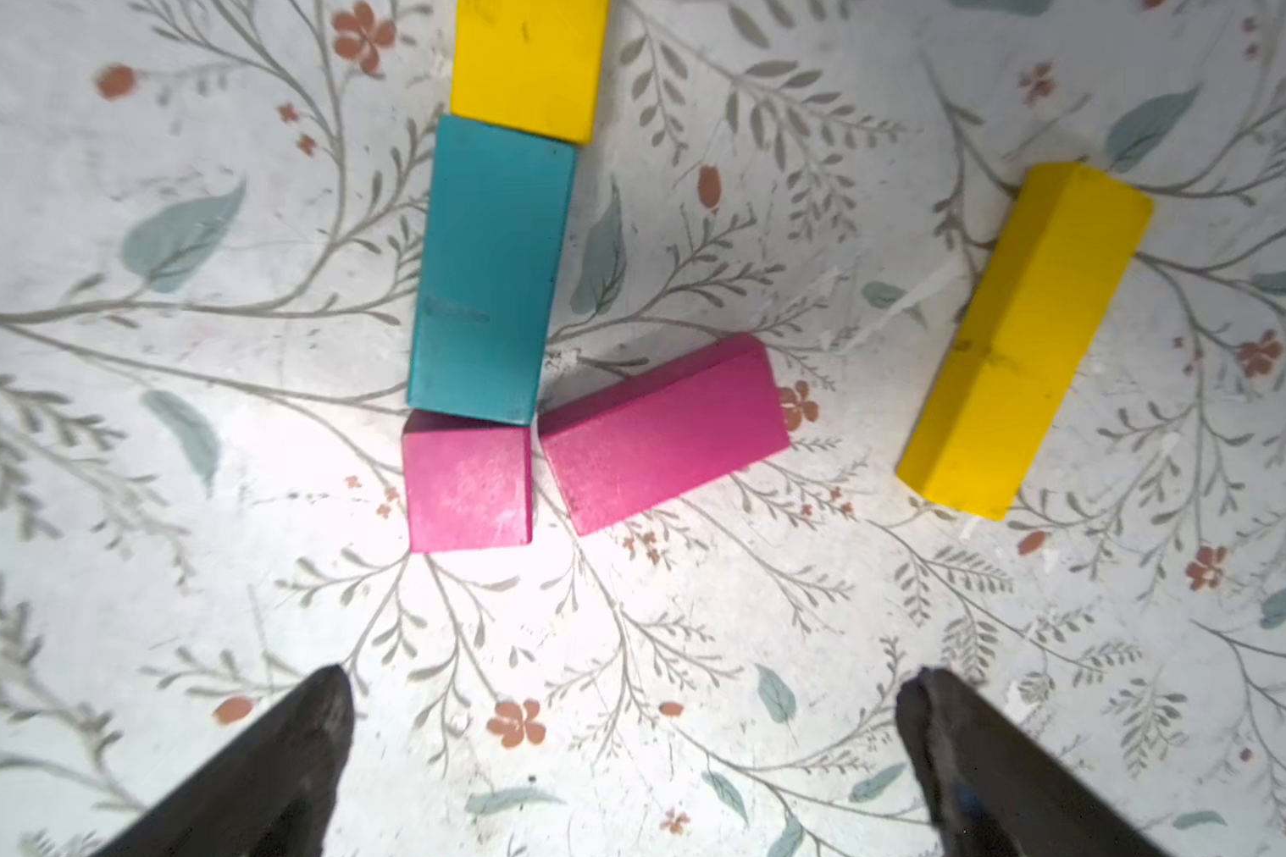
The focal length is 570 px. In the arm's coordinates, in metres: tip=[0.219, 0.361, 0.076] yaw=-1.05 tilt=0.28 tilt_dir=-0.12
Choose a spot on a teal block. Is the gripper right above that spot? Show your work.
Teal block: pixel (499, 196)
Going straight down, the gripper lands at: (611, 539)
Offset right in the image ~ -0.024 m
Offset up in the image ~ 0.077 m
Image right, in the arm's axes = (cos(yaw), sin(yaw)) = (cos(-1.05), sin(-1.05)) = (0.498, -0.867)
Image up, in the arm's axes = (-sin(yaw), cos(yaw)) = (0.867, 0.498)
Move = offset right * image right + offset up * image up = -0.024 * (0.498, -0.867) + 0.077 * (0.867, 0.498) = (0.055, 0.059) m
New position = tip + move = (0.219, 0.361) + (0.055, 0.059) = (0.274, 0.420) m
Length of the move = sqrt(0.055**2 + 0.059**2) = 0.081 m
Lined up (within 0.02 m)? 0.081 >= 0.02, so no
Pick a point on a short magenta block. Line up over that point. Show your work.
Short magenta block: pixel (645, 439)
Going straight down, the gripper lands at: (611, 539)
Offset right in the image ~ 0.008 m
Offset up in the image ~ 0.024 m
Image right, in the arm's axes = (cos(yaw), sin(yaw)) = (cos(-1.05), sin(-1.05)) = (0.498, -0.867)
Image up, in the arm's axes = (-sin(yaw), cos(yaw)) = (0.867, 0.498)
Move = offset right * image right + offset up * image up = 0.008 * (0.498, -0.867) + 0.024 * (0.867, 0.498) = (0.025, 0.005) m
New position = tip + move = (0.219, 0.361) + (0.025, 0.005) = (0.244, 0.366) m
Length of the move = sqrt(0.025**2 + 0.005**2) = 0.025 m
Lined up to begin with (within 0.02 m)? 0.025 >= 0.02, so no
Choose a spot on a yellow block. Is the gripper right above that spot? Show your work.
Yellow block: pixel (1075, 228)
Going straight down, the gripper lands at: (611, 539)
Offset right in the image ~ 0.121 m
Offset up in the image ~ 0.071 m
Image right, in the arm's axes = (cos(yaw), sin(yaw)) = (cos(-1.05), sin(-1.05)) = (0.498, -0.867)
Image up, in the arm's axes = (-sin(yaw), cos(yaw)) = (0.867, 0.498)
Move = offset right * image right + offset up * image up = 0.121 * (0.498, -0.867) + 0.071 * (0.867, 0.498) = (0.122, -0.070) m
New position = tip + move = (0.219, 0.361) + (0.122, -0.070) = (0.341, 0.291) m
Length of the move = sqrt(0.122**2 + (-0.070)**2) = 0.141 m
Lined up (within 0.02 m)? 0.141 >= 0.02, so no
